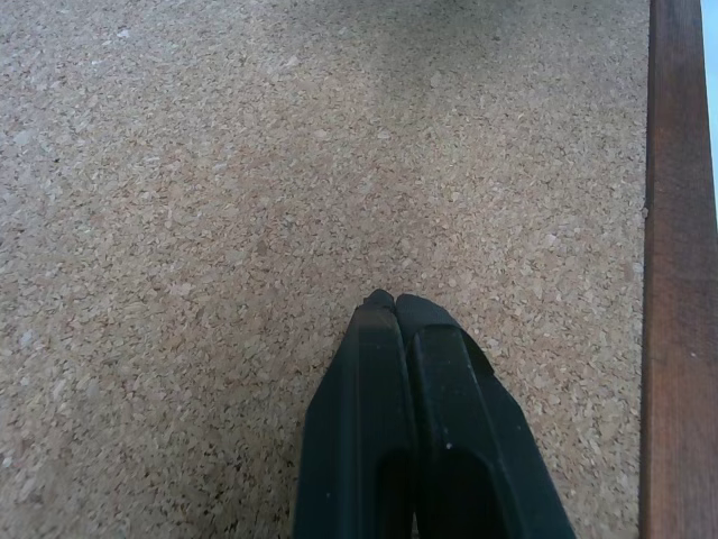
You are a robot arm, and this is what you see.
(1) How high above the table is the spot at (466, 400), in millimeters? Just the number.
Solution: 34
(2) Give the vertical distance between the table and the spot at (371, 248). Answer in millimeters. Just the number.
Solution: 0
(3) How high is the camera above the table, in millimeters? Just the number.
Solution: 97
